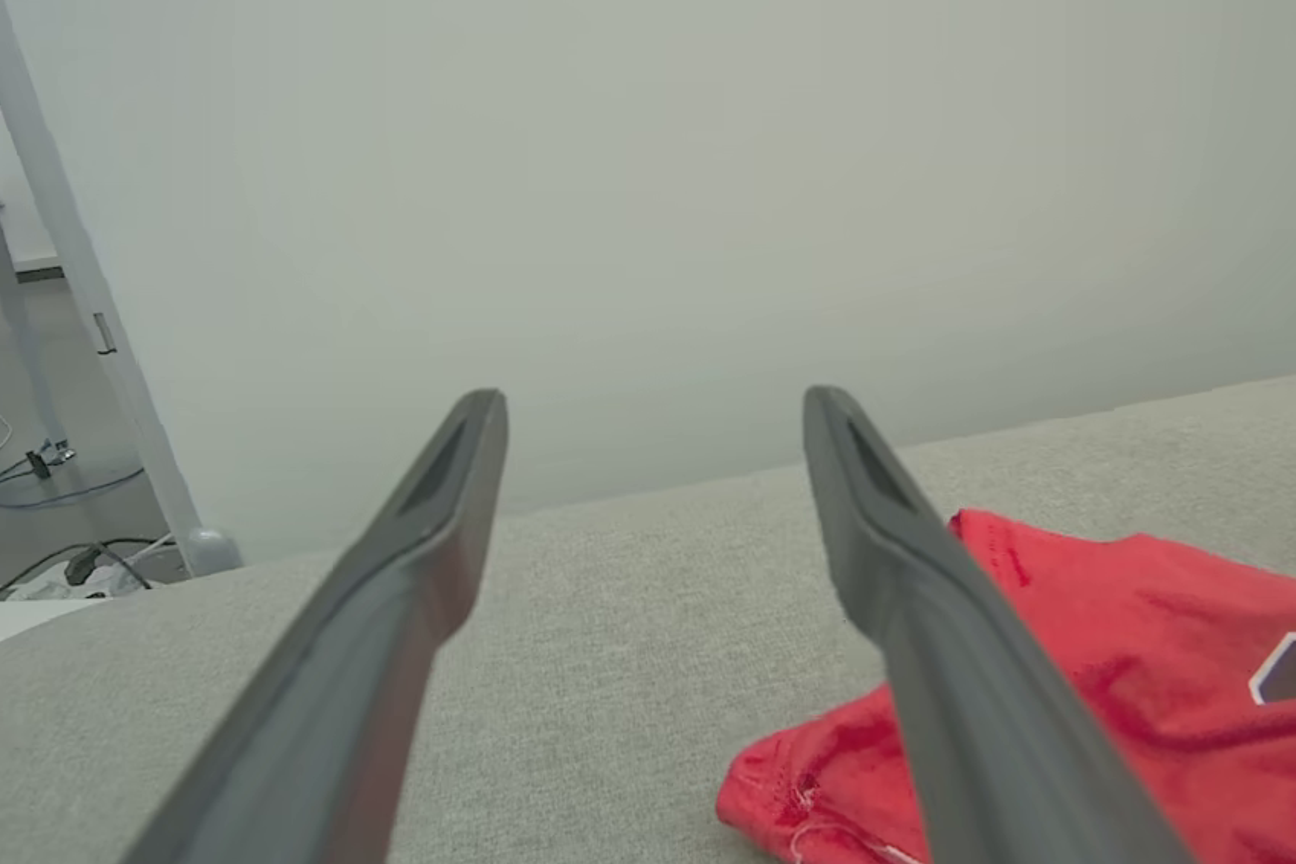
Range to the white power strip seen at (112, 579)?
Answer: Around 97.9 cm.
